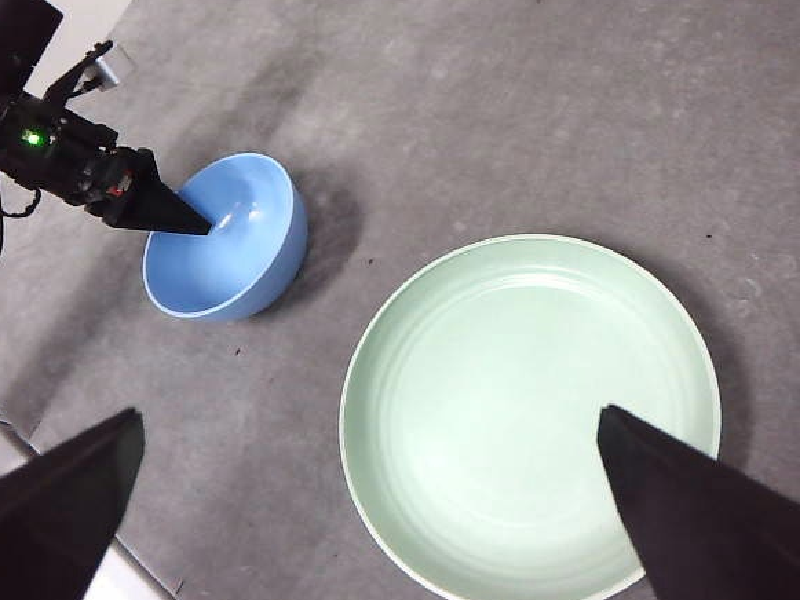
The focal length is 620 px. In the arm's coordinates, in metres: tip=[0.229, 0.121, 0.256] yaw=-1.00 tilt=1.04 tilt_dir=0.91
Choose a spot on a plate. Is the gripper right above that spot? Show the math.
Plate: pixel (525, 410)
Where the gripper would land: (600, 573)
Gap right in the image: about -0.026 m
Gap up in the image: about 0.084 m
Image right, in the arm's axes = (cos(yaw), sin(yaw)) = (cos(-1.00), sin(-1.00)) = (0.540, -0.841)
Image up, in the arm's axes = (-sin(yaw), cos(yaw)) = (0.841, 0.540)
Move = gap right * image right + gap up * image up = -0.026 * (0.540, -0.841) + 0.084 * (0.841, 0.540) = (0.057, 0.067) m
Target = tip + move = (0.229, 0.121) + (0.057, 0.067) = (0.286, 0.188) m
Distance to move = sqrt(0.057^2 + 0.067^2) = 0.088 m
Lined up (within 0.02 m)? 0.088 >= 0.02, so no
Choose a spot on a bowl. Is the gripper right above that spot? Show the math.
Bowl: pixel (229, 238)
Where the gripper would land: (600, 573)
Gap right in the image: about -0.239 m
Gap up in the image: about 0.257 m
Image right, in the arm's axes = (cos(yaw), sin(yaw)) = (cos(-1.00), sin(-1.00)) = (0.540, -0.841)
Image up, in the arm's axes = (-sin(yaw), cos(yaw)) = (0.841, 0.540)
Move = gap right * image right + gap up * image up = -0.239 * (0.540, -0.841) + 0.257 * (0.841, 0.540) = (0.087, 0.340) m
Target = tip + move = (0.229, 0.121) + (0.087, 0.340) = (0.316, 0.461) m
Distance to move = sqrt(0.087^2 + 0.340^2) = 0.351 m
Lined up (within 0.02 m)? 0.351 >= 0.02, so no
